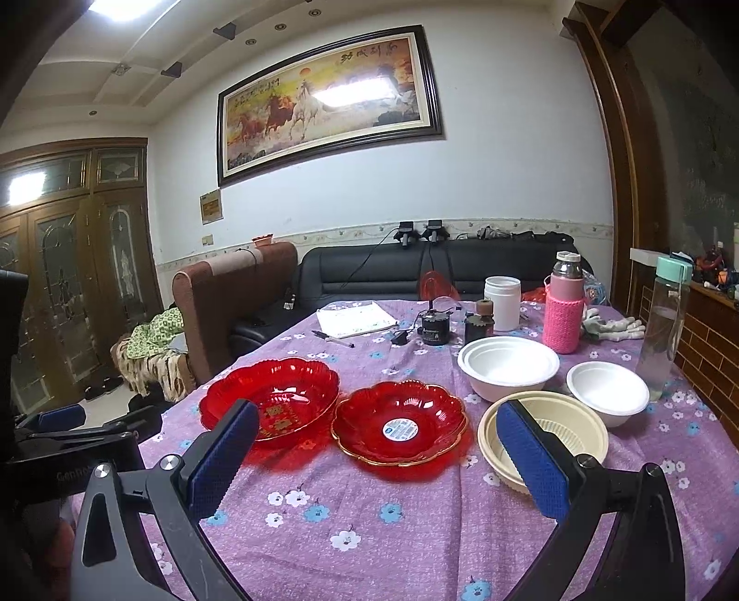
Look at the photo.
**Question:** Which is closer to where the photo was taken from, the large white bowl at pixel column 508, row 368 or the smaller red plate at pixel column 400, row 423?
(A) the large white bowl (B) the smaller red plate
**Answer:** B

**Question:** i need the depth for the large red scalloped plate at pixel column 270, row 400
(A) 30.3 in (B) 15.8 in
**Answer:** B

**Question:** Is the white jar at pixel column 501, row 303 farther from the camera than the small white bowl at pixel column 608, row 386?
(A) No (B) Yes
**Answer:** B

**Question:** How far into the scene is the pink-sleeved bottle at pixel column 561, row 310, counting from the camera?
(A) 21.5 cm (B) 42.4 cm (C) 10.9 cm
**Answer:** B

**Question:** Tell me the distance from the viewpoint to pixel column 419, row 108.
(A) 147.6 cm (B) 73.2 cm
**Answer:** A

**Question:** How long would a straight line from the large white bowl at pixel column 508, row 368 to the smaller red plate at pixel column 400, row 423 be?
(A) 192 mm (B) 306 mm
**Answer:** A

